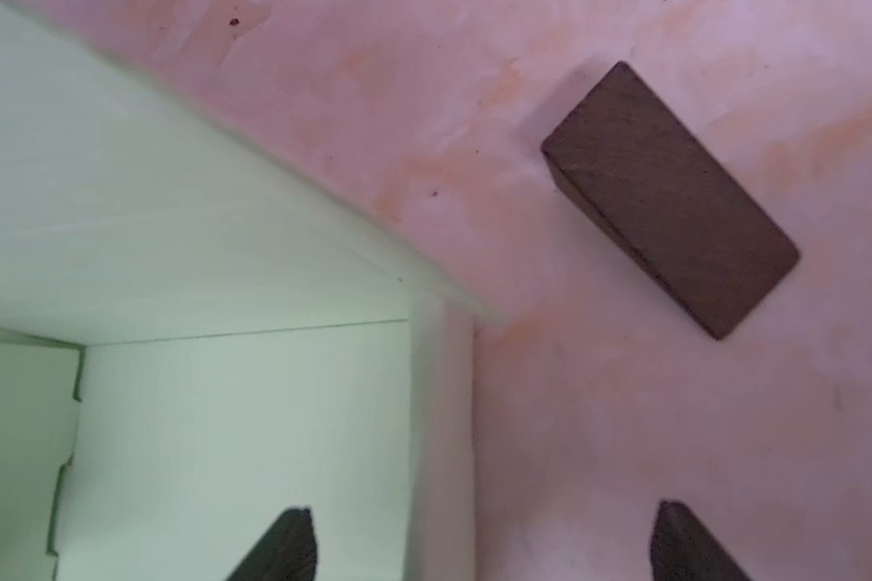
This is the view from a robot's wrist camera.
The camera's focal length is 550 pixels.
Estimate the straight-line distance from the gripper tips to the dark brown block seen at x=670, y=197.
Something like 8.7 cm.
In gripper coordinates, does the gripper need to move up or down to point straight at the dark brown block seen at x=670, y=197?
The gripper should go up.
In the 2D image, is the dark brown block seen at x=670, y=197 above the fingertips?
Yes.
